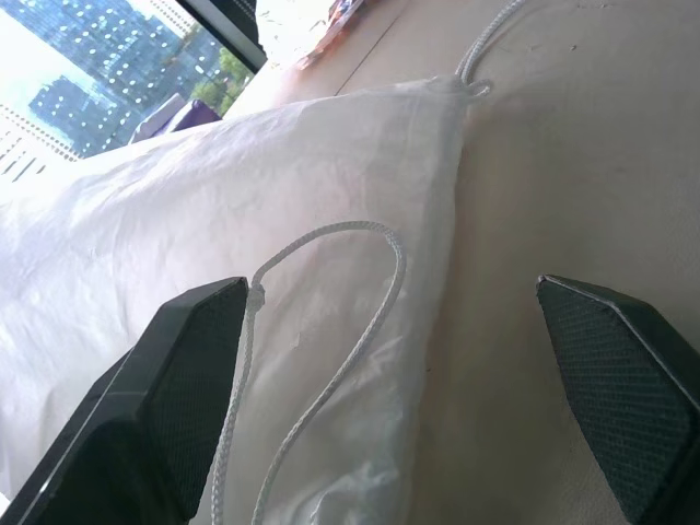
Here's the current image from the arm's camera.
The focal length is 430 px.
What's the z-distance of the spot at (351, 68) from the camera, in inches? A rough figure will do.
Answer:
13
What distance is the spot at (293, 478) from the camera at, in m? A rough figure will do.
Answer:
0.09
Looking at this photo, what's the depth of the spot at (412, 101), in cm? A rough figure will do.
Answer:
16
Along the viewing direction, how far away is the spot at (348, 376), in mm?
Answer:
102
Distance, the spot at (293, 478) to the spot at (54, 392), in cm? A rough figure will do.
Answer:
10
